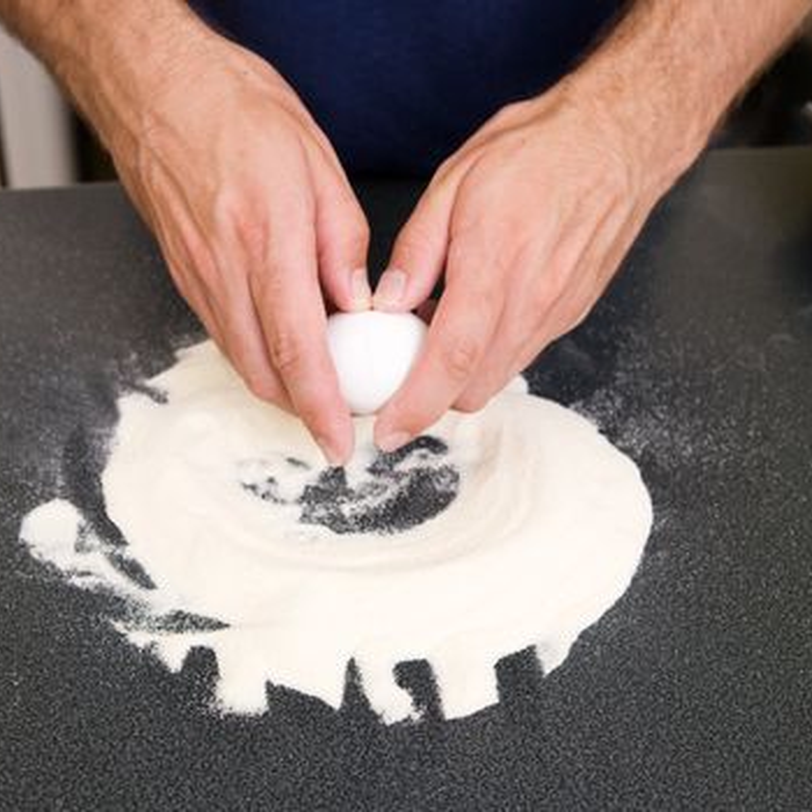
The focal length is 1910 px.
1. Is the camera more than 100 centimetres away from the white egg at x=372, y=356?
No
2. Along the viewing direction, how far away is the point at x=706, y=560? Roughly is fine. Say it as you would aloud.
Eighty-five centimetres
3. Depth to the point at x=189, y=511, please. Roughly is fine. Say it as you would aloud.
Eighty-six centimetres
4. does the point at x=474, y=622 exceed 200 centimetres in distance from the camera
No
